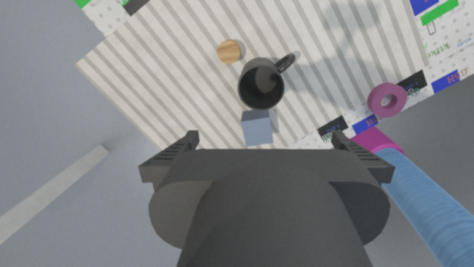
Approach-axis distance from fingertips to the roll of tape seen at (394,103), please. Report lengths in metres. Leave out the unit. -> 0.251
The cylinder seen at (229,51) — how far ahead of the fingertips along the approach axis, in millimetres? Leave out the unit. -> 226
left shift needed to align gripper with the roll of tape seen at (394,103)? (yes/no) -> no
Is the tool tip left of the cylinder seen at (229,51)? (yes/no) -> no
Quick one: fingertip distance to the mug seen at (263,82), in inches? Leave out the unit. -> 10.2
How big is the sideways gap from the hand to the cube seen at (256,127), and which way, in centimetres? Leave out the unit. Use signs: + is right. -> -1.1
